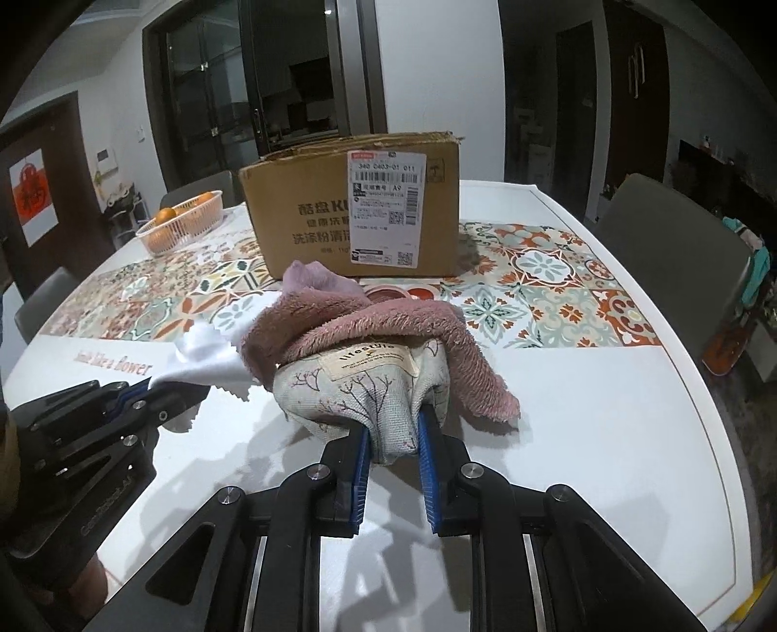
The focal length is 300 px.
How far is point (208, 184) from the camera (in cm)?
75.1
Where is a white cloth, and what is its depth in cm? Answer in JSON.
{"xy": [204, 355], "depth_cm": 13.2}
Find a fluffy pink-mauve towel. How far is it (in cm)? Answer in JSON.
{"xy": [369, 316], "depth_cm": 13.6}
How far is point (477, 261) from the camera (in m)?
0.352
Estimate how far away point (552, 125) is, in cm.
245.7
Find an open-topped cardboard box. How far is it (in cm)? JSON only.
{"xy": [355, 209], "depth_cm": 28.1}
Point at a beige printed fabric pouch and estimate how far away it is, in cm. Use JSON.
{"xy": [369, 389], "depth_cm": 11.6}
